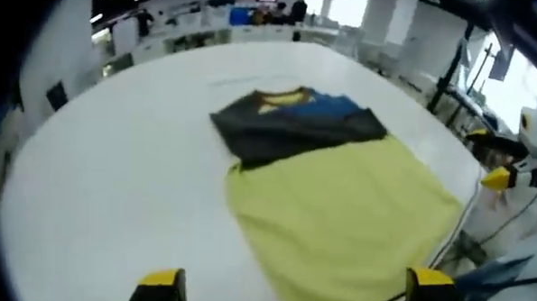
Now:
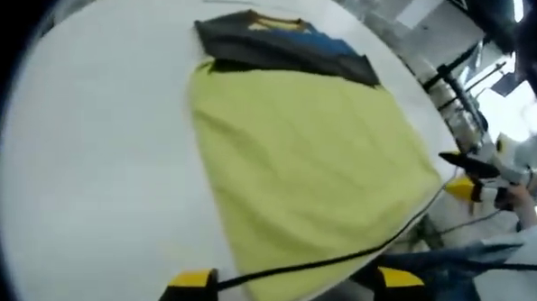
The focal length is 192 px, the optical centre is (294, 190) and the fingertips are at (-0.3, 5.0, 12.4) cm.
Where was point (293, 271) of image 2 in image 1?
out of view
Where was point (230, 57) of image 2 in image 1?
[253, 155]
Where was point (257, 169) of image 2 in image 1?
[296, 254]
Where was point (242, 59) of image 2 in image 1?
[264, 155]
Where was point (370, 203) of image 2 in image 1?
[393, 256]
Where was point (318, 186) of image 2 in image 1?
[346, 255]
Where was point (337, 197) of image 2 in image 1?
[364, 260]
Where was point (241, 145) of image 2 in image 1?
[279, 237]
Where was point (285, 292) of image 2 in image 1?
out of view
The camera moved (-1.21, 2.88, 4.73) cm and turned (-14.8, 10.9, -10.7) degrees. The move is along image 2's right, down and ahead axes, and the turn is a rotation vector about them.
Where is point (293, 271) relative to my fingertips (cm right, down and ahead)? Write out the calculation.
Same point in image 1: out of view, so can't triangulate
Estimated depth ≈ 13.9 cm
Right of the camera ≈ 0.0 cm
Down from the camera ≈ 6.3 cm
Offset = (right, down, depth) - fingertips = (0.0, 6.3, 13.9) - (-0.3, 5.0, 12.4) = (0.3, 1.3, 1.5) cm
Between the fingers? maybe
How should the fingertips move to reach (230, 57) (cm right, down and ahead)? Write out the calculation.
Same point in image 1: (253, 155)
Lens distortion: too large to triangulate
Estimated depth ≈ 17.9 cm
Right of the camera ≈ -7.6 cm
Down from the camera ≈ -15.9 cm
Offset = (right, down, depth) - fingertips = (-7.6, -15.9, 17.9) - (-0.3, 5.0, 12.4) = (-7.3, -20.9, 5.5) cm
Between the fingers? no
